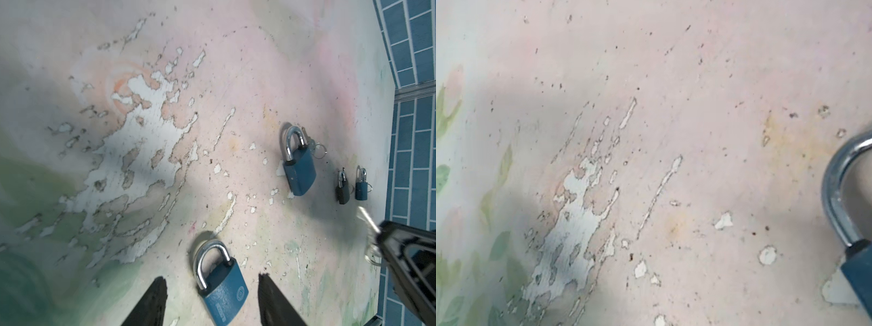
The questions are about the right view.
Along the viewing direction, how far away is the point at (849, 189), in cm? It's roughly 16.3 centimeters from the lens.
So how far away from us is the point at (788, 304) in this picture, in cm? Estimated at 16.6 centimeters.
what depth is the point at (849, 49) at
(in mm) The point at (849, 49) sits about 175 millimeters away.
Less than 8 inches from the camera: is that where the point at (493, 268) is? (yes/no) No
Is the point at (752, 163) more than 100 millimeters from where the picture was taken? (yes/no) Yes
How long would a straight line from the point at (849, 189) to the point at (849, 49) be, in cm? I'd say 4.8 centimeters.
